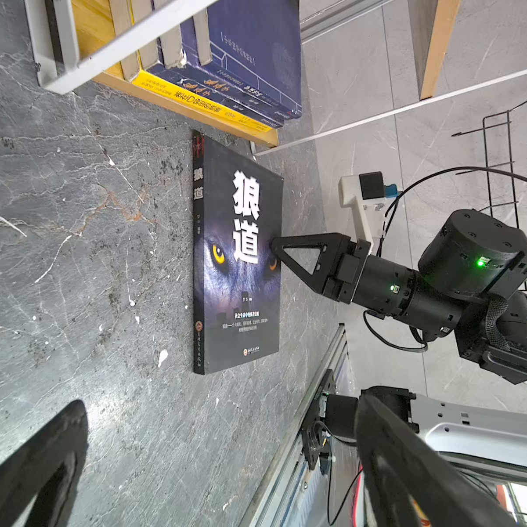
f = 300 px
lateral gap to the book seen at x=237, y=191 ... Right 0.6 inches.
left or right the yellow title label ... Left.
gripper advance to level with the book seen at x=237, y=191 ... 9.8 inches.
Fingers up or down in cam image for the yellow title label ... Up.
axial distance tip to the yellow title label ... 5.5 inches.
